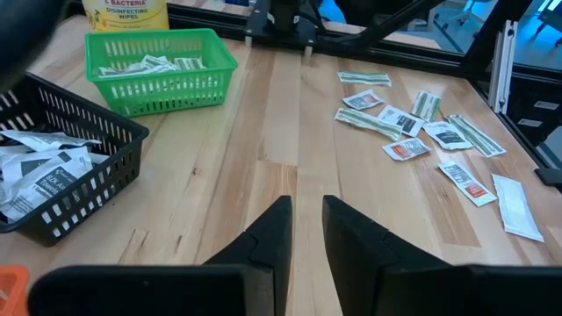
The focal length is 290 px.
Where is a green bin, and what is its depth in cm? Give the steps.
Location: (139, 95)
Edge pixels: (86, 75), (232, 70)
Apparent size = √((232 − 86)² + (75 − 70)²) = 146 px
True size ≈ 14.8 cm
Distance from the camera = focal length × true size / apparent size = 290 × 14.8 / 146 = 29.4 cm
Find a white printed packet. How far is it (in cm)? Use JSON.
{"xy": [467, 183], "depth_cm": 32.8}
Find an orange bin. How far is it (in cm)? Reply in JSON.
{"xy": [14, 273], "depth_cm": 14.3}
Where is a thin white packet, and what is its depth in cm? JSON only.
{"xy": [44, 141], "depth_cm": 23.5}
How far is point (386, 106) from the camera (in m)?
0.424
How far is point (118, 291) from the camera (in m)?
0.035
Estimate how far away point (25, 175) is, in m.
0.213
